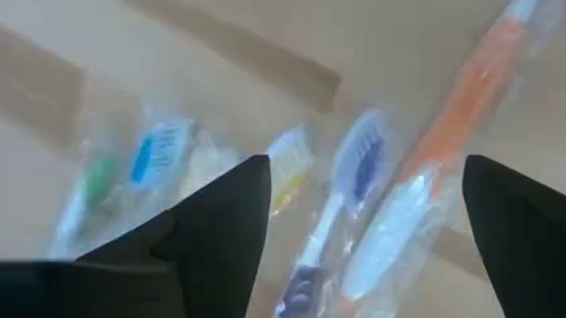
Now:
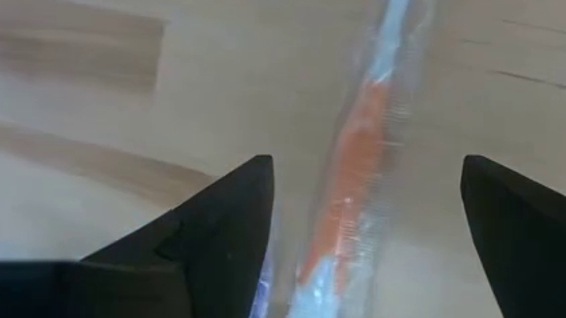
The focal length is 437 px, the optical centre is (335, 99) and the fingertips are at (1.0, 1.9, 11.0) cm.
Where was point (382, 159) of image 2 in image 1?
[501, 91]
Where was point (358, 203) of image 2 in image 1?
[470, 125]
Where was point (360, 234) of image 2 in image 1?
[464, 151]
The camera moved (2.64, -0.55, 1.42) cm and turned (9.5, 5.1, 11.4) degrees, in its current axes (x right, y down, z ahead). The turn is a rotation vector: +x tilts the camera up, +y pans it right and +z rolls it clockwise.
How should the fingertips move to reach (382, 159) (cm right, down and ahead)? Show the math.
Match in image 1: (501, 91)
Lens distortion: small
Without the rotation = (501, 91) rotated by (-9.5, -5.1, -11.4) degrees = (461, 134)
Shift in x = 461 - 382 = 79 px
Pixels from centre = 461 - 335 = 126 px
Depth = (focal length * move right - pixels from centre * move ahead) / shift = (437 * 2.64 - 126 * 1.42) / 79 = (1153.68 - 178.92) / 79 = 974.76 / 79 = 12.3 cm
Right of the camera = (x - centre x) * depth / focal length = (382 - 335) * 12.3 / 437 = 1.3 cm
Down from the camera = (y - centre y) * depth / focal length = (159 - 99) * 12.3 / 437 = 1.7 cm
From the fingertips = (right, down, depth) - fingertips = (1.3, 1.7, 12.3) - (1.0, 1.9, 11.0) = (0.3, -0.2, 1.3) cm
If I closed now, would that point be between the fingertips? maybe
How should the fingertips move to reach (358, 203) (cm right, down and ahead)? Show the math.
Match in image 1: (470, 125)
Lens distortion: small
Without the rotation = (470, 125) rotated by (-9.5, -5.1, -11.4) degrees = (440, 174)
Shift in x = 440 - 358 = 82 px
Pixels from centre = 440 - 335 = 105 px
Depth = (focal length * move right - pixels from centre * move ahead) / shift = (437 * 2.64 - 105 * 1.42) / 82 = (1153.68 - 149.1) / 82 = 1004.58 / 82 = 12.3 cm
Right of the camera = (x - centre x) * depth / focal length = (358 - 335) * 12.3 / 437 = 0.6 cm
Down from the camera = (y - centre y) * depth / focal length = (203 - 99) * 12.3 / 437 = 2.9 cm
From the fingertips = (right, down, depth) - fingertips = (0.6, 2.9, 12.3) - (1.0, 1.9, 11.0) = (-0.4, 1.0, 1.3) cm
If I closed now, would that point be between the fingertips? maybe
